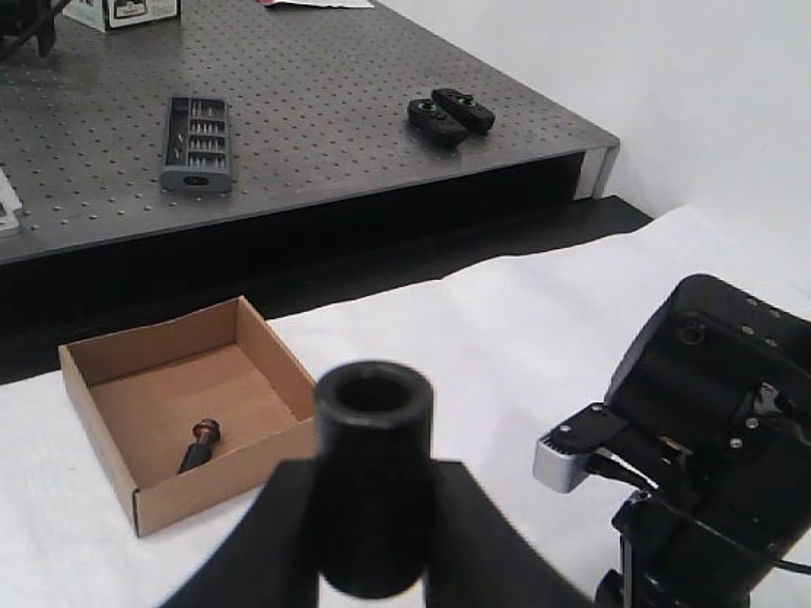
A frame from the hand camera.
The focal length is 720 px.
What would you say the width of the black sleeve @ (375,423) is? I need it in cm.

Around 1.7 centimetres

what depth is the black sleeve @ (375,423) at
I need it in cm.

Around 10.0 centimetres

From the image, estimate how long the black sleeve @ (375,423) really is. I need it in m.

Around 0.037 metres

